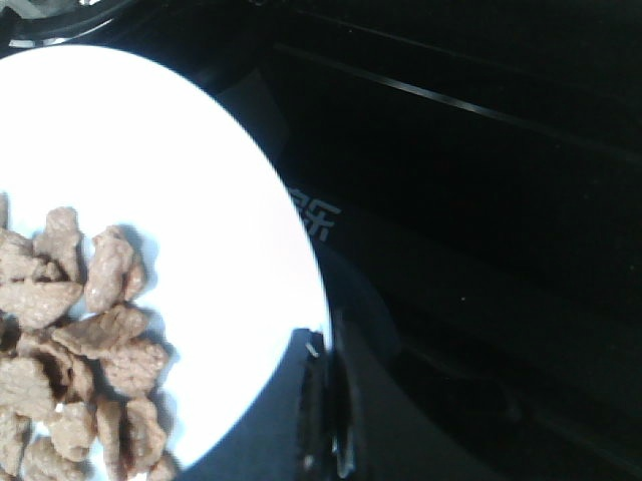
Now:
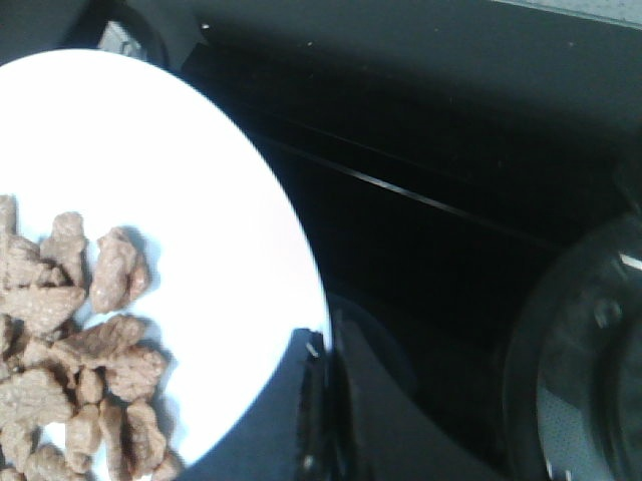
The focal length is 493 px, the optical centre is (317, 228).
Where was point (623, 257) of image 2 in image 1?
out of view
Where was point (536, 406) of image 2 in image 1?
out of view
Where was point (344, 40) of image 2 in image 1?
out of view
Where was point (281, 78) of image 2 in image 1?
out of view
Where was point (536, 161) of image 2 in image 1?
out of view
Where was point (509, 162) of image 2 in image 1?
out of view
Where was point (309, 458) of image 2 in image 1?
on the gripper
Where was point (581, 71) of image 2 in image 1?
out of view
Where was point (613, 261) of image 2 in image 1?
out of view
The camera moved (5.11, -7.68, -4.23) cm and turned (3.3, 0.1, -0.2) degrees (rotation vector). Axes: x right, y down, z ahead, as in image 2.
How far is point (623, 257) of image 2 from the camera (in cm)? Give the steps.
In image 1: out of view, so can't triangulate
Depth by eye: about 20.8 cm
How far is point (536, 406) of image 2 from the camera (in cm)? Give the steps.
In image 1: out of view, so can't triangulate
Depth by eye: about 19.6 cm
